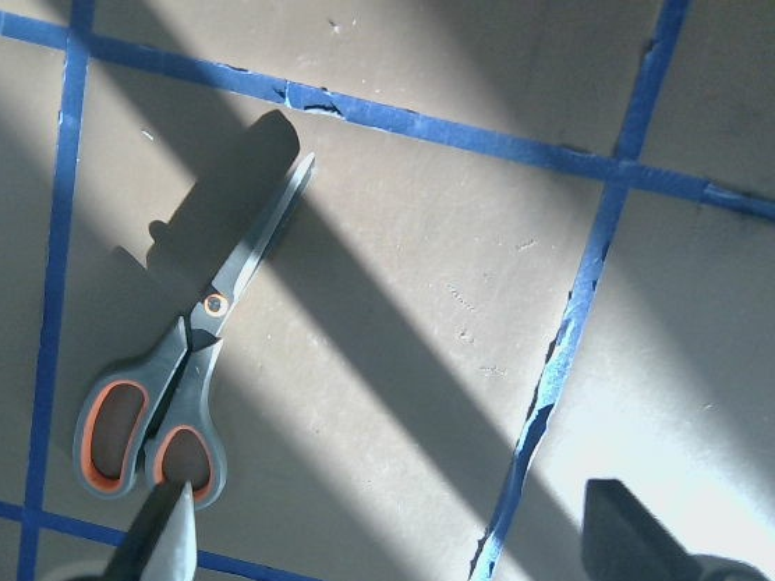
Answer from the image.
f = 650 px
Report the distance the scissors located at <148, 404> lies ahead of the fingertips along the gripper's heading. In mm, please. 142
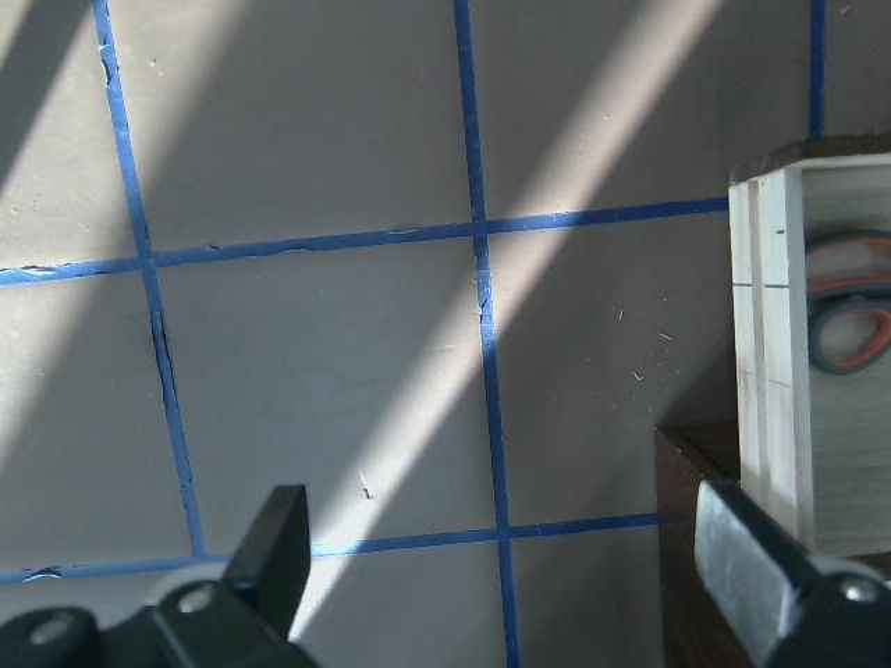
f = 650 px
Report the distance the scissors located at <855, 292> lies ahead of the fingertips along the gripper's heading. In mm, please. 203
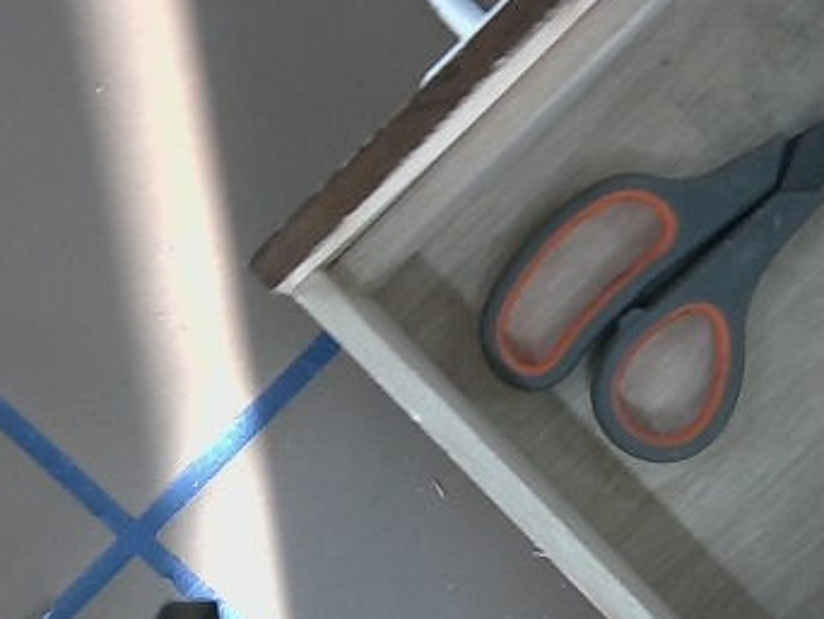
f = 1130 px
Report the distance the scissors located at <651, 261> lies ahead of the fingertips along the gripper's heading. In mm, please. 161
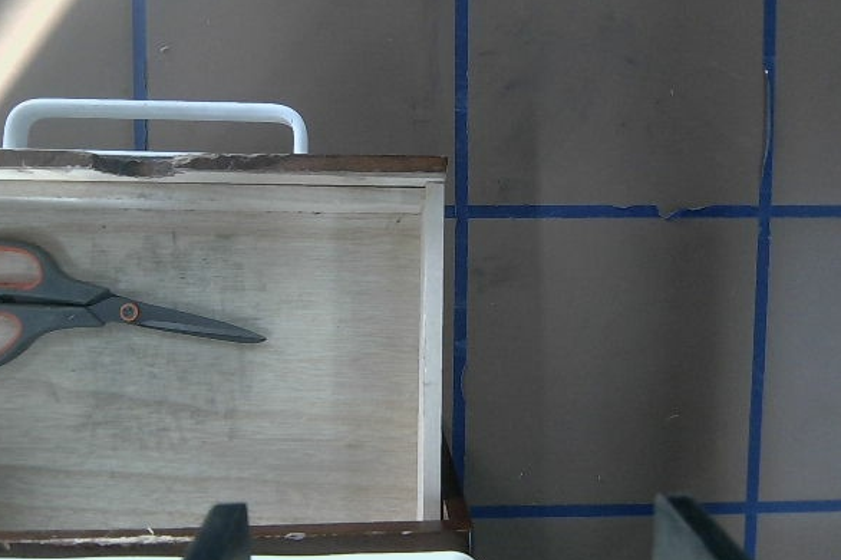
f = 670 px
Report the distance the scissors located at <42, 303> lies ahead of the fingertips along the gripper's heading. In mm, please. 229
